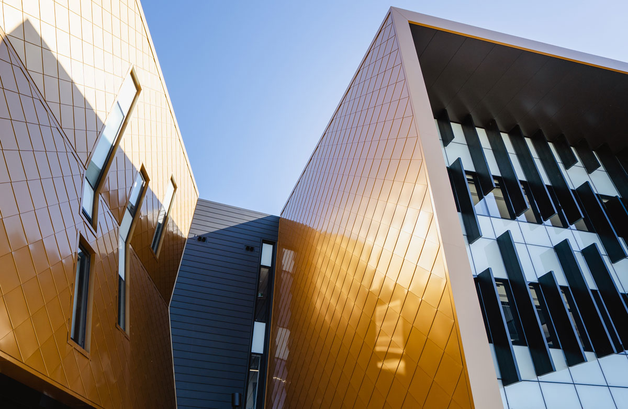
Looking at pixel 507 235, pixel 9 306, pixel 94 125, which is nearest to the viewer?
pixel 9 306

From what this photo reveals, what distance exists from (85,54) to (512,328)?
31.9 ft

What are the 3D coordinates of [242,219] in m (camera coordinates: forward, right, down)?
(17.91, -3.18, 0.66)

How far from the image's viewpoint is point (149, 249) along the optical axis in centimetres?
1159

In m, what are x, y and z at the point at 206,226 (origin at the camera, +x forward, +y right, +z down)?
(16.95, -4.50, 0.93)

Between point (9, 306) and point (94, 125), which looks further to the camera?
point (94, 125)

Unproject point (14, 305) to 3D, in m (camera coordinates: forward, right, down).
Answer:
(4.37, -3.23, 1.09)

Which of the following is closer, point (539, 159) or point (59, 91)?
point (59, 91)

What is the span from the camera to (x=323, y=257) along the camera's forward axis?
11391mm

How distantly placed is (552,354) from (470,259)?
91.2 inches

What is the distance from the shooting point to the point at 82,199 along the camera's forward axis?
705 cm

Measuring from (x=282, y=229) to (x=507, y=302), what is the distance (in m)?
10.6

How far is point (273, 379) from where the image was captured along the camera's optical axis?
43.5ft

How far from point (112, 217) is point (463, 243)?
279 inches

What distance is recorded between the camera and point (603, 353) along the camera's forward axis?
7.98 m

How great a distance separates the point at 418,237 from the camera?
22.0ft

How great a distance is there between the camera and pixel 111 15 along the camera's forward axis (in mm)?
8375

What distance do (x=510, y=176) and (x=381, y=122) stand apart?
3.85m

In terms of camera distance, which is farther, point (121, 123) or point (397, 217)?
point (121, 123)

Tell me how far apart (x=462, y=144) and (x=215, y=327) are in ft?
33.2

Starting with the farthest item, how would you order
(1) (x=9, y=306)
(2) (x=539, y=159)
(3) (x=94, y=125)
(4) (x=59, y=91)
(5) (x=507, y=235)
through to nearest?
(2) (x=539, y=159) → (5) (x=507, y=235) → (3) (x=94, y=125) → (4) (x=59, y=91) → (1) (x=9, y=306)

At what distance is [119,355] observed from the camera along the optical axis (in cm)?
822

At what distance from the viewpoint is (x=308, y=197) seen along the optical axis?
14.5m
